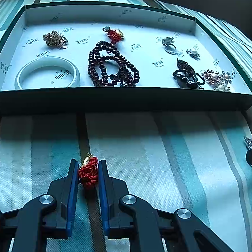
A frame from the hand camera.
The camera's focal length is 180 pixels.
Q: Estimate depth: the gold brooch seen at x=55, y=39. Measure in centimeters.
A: 19.8 cm.
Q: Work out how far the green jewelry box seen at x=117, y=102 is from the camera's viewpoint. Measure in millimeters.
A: Somewhere near 153 mm.
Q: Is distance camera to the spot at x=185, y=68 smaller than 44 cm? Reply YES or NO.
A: YES.
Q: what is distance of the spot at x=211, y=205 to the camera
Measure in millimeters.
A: Close to 138 mm.
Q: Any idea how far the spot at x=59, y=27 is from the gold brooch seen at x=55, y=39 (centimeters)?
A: ~5.8 cm
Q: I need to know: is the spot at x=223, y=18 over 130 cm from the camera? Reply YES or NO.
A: NO.
